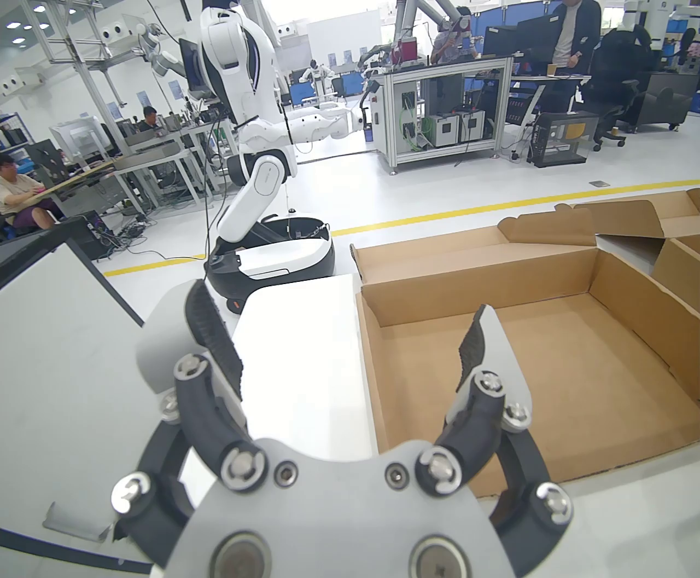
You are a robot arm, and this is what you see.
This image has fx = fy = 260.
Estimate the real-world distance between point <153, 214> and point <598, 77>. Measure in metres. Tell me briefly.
The vector from point <153, 214> to point <598, 77> has a length of 5.23 m.
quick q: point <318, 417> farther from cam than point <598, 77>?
no
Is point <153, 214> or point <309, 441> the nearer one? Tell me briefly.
Comparing point <153, 214> with point <309, 441>, the nearer to the camera is point <309, 441>.
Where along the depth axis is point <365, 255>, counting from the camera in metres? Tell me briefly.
Point <365, 255> lies at roughly 0.57 m from the camera.
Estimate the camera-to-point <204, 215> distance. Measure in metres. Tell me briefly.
Point <204, 215> has a depth from the camera of 2.87 m.
